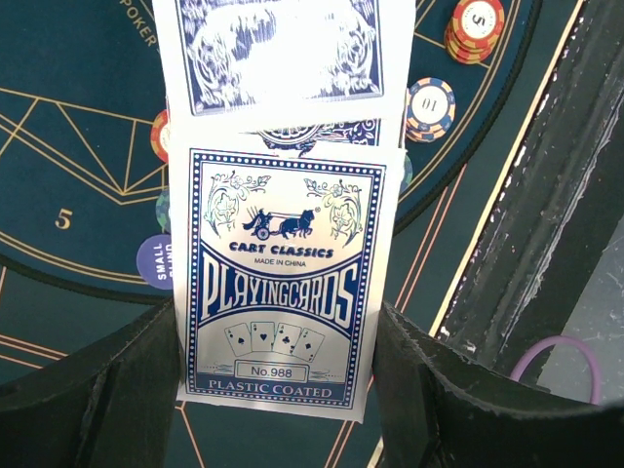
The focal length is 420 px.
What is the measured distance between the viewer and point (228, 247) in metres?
0.119

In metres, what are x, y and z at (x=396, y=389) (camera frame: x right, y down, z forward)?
(0.019, 0.035, 0.094)

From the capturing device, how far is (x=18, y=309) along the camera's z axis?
1.145 ft

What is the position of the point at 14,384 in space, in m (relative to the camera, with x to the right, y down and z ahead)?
(-0.055, 0.028, 0.075)

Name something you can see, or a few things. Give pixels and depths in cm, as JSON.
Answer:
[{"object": "blue-and-white playing-card box", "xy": [280, 292], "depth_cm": 12.4}, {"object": "blue-backed card", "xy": [280, 49], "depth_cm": 10.7}]

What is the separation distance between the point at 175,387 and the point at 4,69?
1.050 ft

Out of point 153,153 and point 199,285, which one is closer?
point 199,285

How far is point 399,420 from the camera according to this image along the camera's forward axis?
9.5 cm

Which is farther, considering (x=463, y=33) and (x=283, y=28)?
(x=463, y=33)

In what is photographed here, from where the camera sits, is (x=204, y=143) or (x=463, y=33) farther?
(x=463, y=33)

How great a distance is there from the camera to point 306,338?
0.128 meters

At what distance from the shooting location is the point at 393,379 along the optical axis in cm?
9.7

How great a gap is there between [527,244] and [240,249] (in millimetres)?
336

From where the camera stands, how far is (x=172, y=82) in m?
0.108

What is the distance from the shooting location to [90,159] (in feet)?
1.075

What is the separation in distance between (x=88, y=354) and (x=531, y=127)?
0.376 m

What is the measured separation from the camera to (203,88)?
0.356 feet

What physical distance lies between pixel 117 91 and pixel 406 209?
25.1 cm
